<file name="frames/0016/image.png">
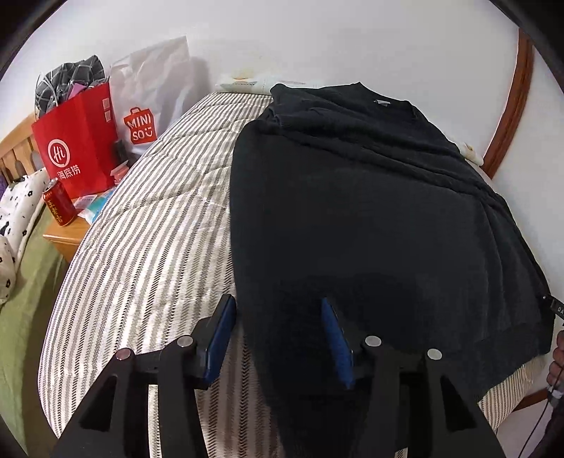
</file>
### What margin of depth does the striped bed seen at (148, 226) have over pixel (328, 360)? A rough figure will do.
Roughly 5cm.

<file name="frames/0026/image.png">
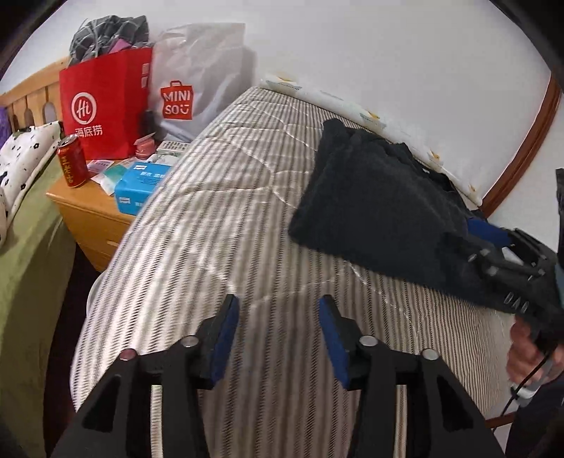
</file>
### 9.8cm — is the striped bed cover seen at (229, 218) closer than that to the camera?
no

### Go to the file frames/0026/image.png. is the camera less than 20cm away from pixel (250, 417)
yes

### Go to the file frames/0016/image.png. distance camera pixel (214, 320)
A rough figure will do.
Somewhere near 9cm.

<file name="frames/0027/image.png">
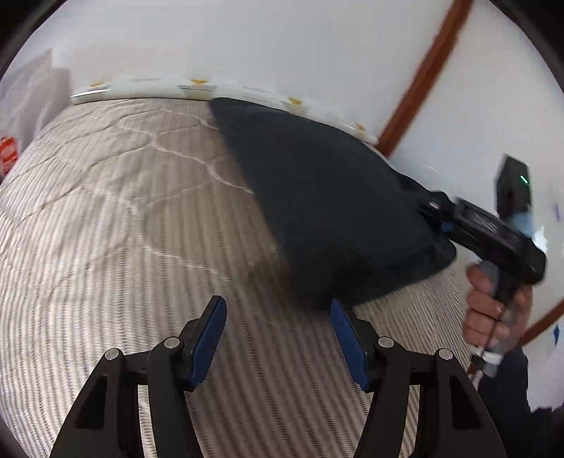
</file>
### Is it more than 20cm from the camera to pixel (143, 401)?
no

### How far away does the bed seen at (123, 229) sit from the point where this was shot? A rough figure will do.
It's about 15cm away.

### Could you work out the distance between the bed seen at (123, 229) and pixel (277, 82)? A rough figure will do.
I get 49cm.

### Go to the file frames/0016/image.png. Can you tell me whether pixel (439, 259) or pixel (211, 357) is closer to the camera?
Pixel (211, 357).

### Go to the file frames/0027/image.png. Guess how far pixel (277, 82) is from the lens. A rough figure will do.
Estimated at 43cm.

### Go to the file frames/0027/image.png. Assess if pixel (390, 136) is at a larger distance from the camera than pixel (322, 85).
yes

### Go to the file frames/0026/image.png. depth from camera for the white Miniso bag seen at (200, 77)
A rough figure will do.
Estimated at 34cm.

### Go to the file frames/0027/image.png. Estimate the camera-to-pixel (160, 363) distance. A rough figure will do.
Estimated at 6cm.

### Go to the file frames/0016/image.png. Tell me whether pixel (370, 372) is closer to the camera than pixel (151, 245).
yes

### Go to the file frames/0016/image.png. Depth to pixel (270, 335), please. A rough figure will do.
Maybe 11cm.

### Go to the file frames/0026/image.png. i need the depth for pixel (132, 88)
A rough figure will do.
Around 30cm.

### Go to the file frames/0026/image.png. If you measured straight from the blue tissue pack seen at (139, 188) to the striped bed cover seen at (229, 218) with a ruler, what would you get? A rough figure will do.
Just about 23cm.

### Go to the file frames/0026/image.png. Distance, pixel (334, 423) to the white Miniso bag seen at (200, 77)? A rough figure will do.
That's roughly 56cm.

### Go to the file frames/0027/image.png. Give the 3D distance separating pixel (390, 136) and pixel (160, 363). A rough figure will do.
Around 88cm.

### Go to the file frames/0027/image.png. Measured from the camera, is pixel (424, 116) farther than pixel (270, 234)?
yes

